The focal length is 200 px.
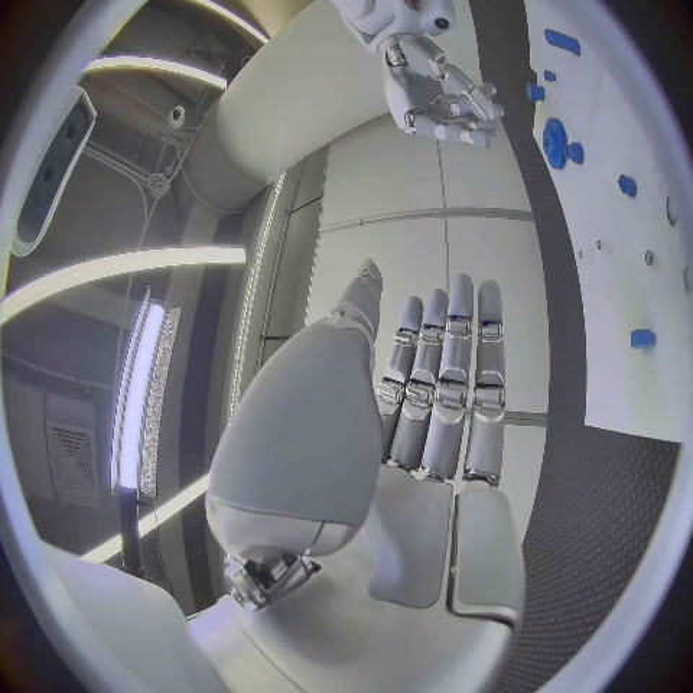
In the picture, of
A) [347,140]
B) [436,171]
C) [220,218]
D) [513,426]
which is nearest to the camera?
[513,426]

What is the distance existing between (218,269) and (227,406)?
3.643ft

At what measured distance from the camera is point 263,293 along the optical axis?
1.878m

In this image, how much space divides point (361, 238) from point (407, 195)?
0.342 m

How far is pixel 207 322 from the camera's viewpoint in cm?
160.3

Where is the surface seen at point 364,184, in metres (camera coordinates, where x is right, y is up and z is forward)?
(0.094, 0.877, 1.122)

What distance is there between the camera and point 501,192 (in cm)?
68.2

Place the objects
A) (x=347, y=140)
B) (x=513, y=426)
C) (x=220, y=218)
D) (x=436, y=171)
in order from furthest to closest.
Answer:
(x=220, y=218), (x=347, y=140), (x=436, y=171), (x=513, y=426)

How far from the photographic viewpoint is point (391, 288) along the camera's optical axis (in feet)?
3.181

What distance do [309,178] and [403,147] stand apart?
138.6 cm

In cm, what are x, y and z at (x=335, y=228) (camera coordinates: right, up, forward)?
(-9.8, 64.2, 120.9)

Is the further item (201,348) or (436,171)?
(201,348)

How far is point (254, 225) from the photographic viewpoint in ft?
5.676

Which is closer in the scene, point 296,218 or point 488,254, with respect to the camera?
point 488,254

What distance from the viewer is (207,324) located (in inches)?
63.08

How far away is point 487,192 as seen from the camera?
72.2cm

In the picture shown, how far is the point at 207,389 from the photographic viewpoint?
5.228 feet

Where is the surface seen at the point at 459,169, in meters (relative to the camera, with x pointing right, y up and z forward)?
(0.598, 0.785, 0.797)

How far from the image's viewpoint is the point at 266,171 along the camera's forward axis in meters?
1.481

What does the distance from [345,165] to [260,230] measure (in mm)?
987

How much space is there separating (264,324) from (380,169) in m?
1.544

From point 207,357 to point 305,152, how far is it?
1767 millimetres
